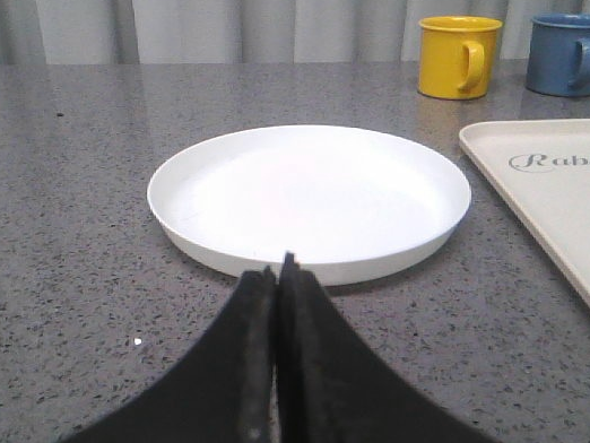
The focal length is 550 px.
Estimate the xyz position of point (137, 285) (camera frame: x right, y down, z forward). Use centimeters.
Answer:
(-7.6, 3.1, 26.9)

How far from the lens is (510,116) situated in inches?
19.50

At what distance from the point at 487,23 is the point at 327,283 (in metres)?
0.406

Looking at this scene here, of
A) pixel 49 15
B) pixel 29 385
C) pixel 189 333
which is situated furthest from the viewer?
pixel 49 15

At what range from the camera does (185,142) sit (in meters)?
0.449

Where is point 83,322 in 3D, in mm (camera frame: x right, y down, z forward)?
(-92, 44, 244)

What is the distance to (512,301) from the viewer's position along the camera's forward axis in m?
0.257

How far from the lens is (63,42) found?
680mm

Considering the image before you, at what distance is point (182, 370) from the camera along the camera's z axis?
0.262 ft

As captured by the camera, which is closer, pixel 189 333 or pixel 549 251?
pixel 189 333

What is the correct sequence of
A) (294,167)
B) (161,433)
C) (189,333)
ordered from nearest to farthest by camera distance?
(161,433)
(189,333)
(294,167)

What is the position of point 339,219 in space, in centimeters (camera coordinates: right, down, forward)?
(2.6, -0.1, 32.5)

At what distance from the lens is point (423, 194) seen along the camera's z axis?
34.7 cm

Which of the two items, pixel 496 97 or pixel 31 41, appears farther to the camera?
pixel 31 41

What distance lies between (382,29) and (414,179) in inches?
15.64

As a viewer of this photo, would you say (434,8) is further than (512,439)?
Yes

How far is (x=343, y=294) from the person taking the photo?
0.261 meters

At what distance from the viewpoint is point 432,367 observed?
219 millimetres

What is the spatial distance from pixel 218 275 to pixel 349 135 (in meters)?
0.176

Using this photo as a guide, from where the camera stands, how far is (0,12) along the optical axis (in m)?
0.680

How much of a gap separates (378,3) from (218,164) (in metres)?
0.408

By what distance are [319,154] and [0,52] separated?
51.8cm

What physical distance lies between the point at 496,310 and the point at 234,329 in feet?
0.614
